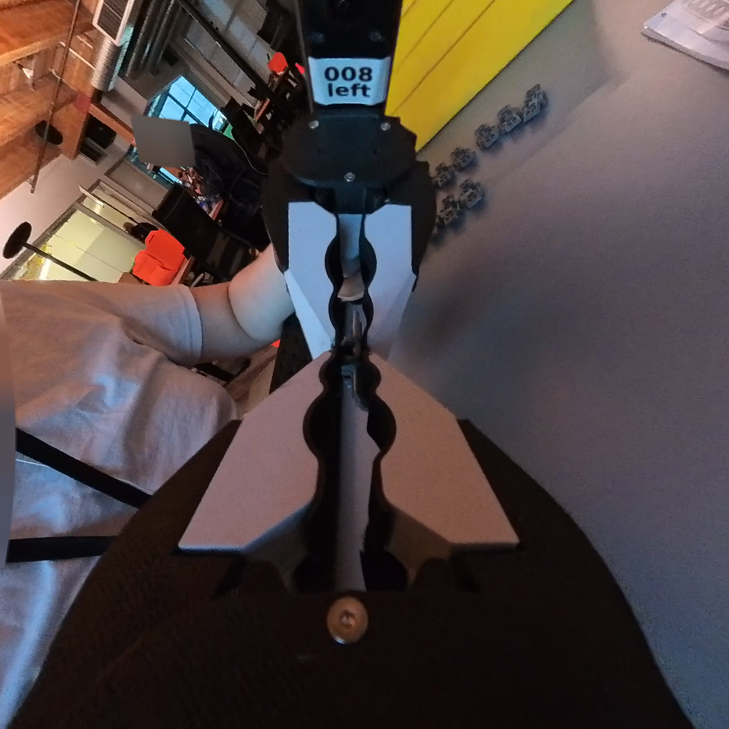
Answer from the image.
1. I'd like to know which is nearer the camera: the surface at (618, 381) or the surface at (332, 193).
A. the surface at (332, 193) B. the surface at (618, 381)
B
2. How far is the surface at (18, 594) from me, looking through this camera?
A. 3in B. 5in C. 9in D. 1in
C
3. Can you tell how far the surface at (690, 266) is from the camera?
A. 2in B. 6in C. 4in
B
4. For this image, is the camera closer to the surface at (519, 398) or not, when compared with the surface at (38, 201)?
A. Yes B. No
A
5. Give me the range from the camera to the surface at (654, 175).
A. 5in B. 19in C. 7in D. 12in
C
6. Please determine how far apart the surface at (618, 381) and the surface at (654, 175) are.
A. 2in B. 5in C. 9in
B
